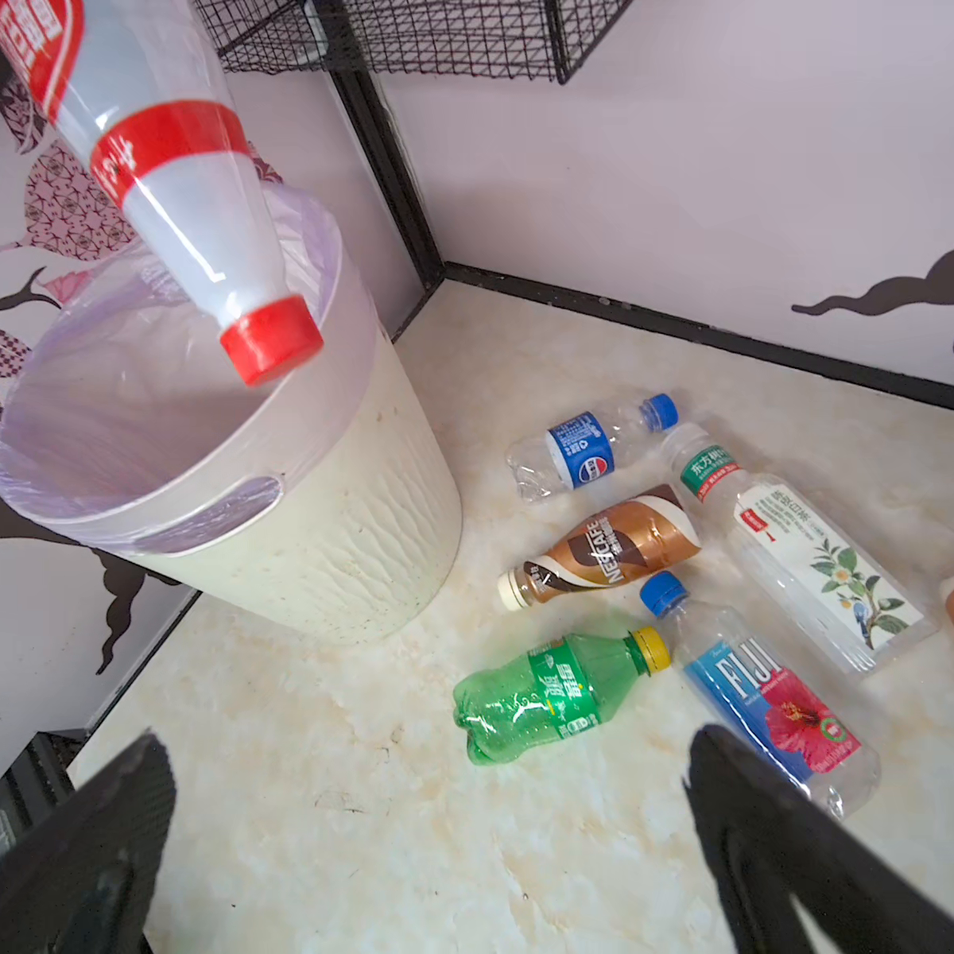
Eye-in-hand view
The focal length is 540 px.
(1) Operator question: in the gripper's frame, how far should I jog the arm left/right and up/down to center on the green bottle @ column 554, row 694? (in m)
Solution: Shift 0.093m right and 0.225m down.
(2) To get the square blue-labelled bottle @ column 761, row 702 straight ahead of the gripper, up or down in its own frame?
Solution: Move the gripper down.
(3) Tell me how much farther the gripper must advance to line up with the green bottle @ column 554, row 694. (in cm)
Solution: 20.3cm or so.
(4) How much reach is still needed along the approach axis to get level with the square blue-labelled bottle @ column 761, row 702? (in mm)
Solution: Looks like 173mm.
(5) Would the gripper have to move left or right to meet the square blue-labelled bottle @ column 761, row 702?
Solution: My answer: right.
